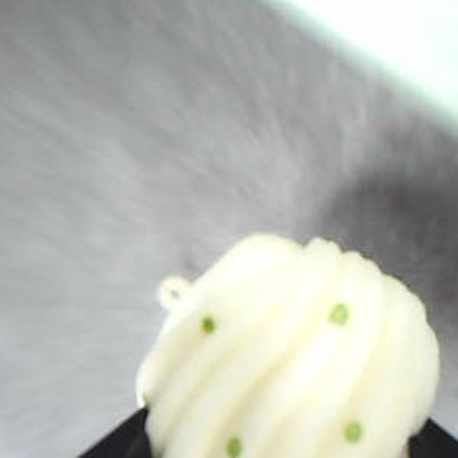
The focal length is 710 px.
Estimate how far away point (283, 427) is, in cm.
9.9
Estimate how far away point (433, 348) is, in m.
0.115
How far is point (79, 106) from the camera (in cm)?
17.7
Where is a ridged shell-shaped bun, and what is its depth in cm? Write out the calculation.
Position in the image: (289, 370)
Endpoints: (140, 373), (407, 444)
Apparent span = √((407 − 140)² + (444 − 373)²) = 276 px
Physical span ≈ 4.1 cm
Depth = focal length × physical span / apparent span = 710 × 4.1 / 276 = 10.5 cm
